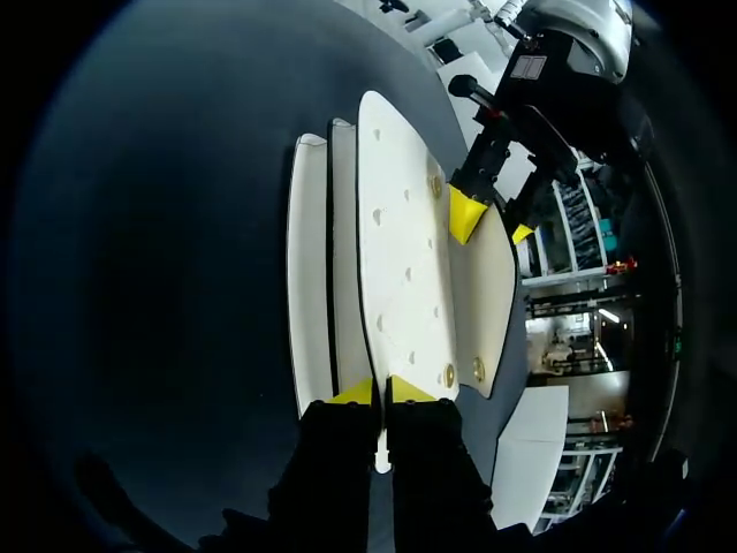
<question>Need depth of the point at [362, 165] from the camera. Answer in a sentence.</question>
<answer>The camera sees the point at [362, 165] at a depth of 4.2in.</answer>
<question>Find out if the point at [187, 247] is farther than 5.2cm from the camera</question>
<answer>yes</answer>
